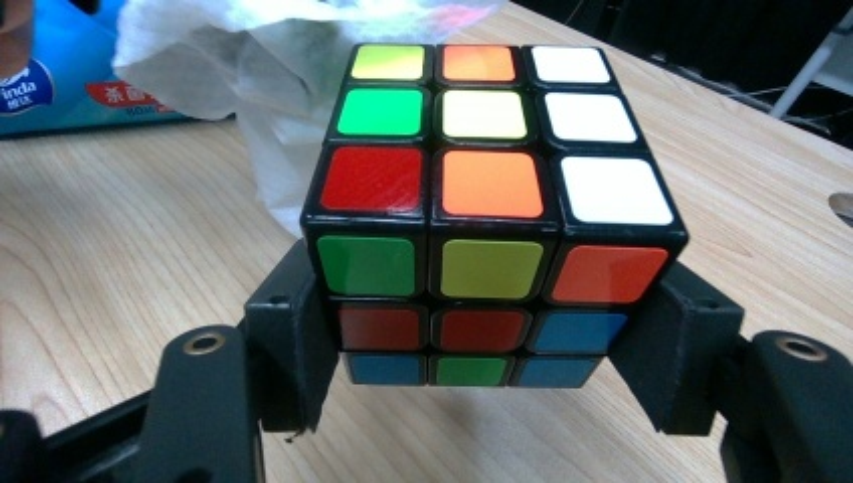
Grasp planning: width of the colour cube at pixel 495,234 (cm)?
A grasp on the colour cube at pixel 495,234 requires a jaw opening of about 5.6 centimetres.
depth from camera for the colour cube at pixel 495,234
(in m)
Along the camera's viewing axis, the colour cube at pixel 495,234 is 0.065 metres out.
